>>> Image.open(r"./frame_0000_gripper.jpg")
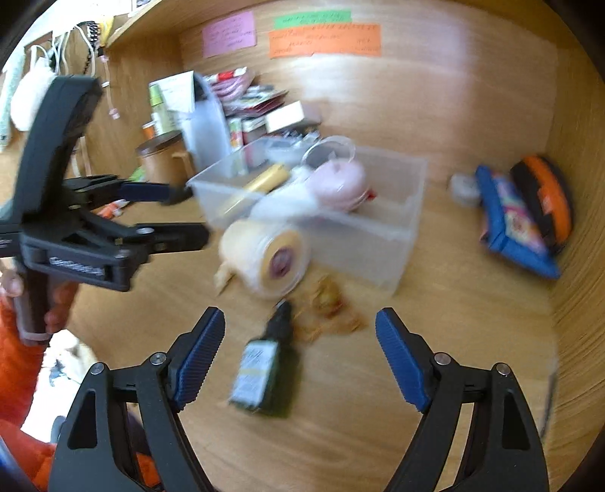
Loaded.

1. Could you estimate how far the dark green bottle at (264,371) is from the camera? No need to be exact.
13 centimetres
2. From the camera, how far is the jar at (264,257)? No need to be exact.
18 centimetres
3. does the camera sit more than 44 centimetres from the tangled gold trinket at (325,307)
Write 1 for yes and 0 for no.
0
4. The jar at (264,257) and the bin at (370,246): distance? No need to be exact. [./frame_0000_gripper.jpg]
9 centimetres
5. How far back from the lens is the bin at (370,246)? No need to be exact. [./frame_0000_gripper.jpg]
18 centimetres
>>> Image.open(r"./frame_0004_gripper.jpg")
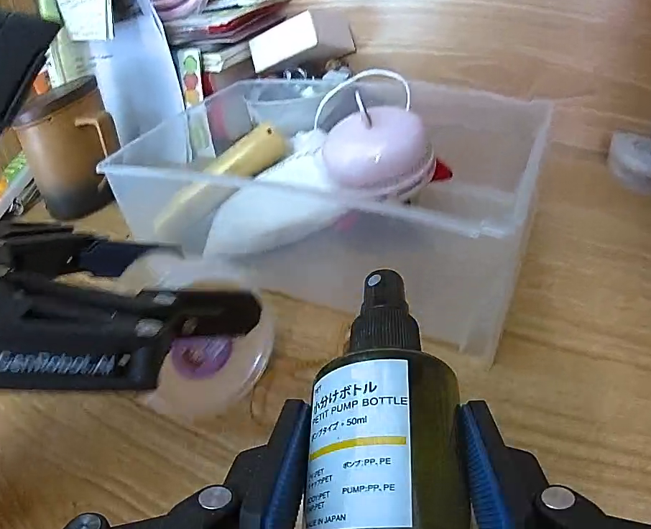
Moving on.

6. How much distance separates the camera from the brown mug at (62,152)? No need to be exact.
33 centimetres
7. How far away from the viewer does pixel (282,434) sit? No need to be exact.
10 centimetres
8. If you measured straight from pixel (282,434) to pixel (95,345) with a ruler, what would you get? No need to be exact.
6 centimetres
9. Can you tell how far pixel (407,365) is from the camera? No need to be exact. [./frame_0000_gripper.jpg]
7 centimetres
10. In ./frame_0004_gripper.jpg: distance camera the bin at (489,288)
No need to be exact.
17 centimetres
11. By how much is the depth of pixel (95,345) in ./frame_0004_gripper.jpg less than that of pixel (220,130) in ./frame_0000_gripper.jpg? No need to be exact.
25 centimetres
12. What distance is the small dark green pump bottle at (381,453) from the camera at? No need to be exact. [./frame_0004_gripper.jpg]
9 centimetres
